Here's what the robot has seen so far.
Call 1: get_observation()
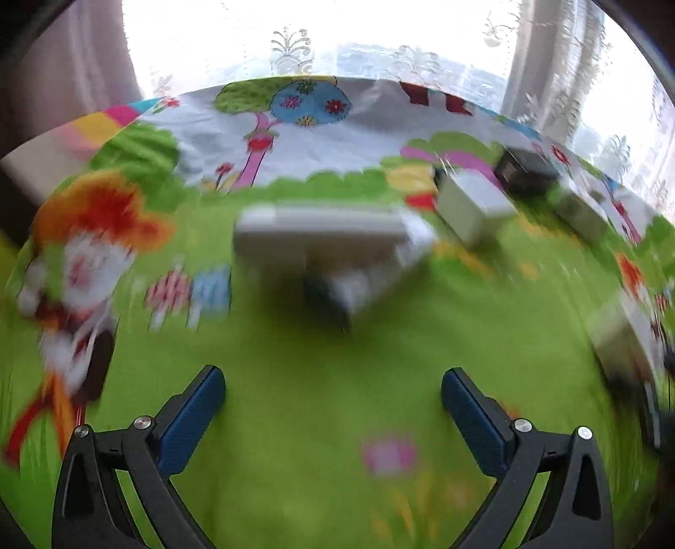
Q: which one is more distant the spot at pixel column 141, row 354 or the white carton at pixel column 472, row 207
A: the white carton at pixel column 472, row 207
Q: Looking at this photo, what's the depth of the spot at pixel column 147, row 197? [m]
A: Roughly 0.180 metres from the viewpoint.
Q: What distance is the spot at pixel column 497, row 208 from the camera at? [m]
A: I'd say 0.143 metres.
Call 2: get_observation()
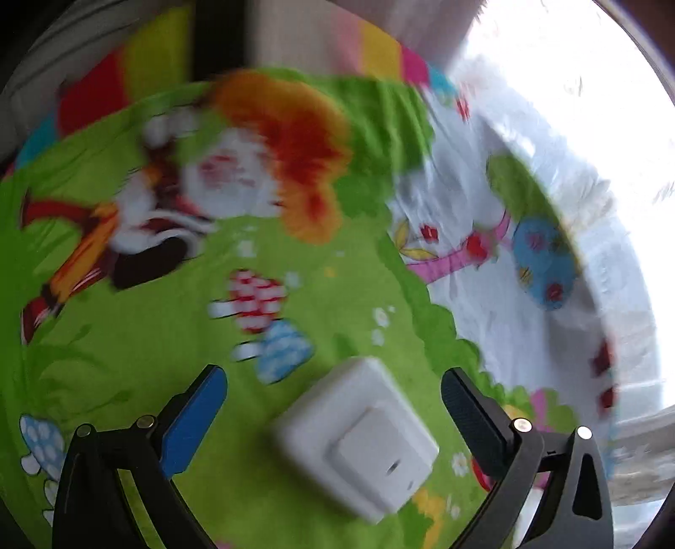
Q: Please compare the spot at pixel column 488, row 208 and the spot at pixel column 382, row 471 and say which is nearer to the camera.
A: It's the spot at pixel column 382, row 471.
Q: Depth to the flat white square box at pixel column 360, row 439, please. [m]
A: The camera is 0.107 metres from the flat white square box at pixel column 360, row 439.
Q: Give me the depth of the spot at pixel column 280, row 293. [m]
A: 0.150 metres from the camera.
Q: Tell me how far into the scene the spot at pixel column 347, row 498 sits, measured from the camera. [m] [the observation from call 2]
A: Somewhere near 0.094 metres.
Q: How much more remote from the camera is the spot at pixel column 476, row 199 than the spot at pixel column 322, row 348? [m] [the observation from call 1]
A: Depth difference is 0.024 metres.
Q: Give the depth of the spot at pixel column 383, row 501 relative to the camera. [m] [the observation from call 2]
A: About 0.099 metres.
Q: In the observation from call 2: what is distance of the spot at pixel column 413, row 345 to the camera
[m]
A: About 0.164 metres.
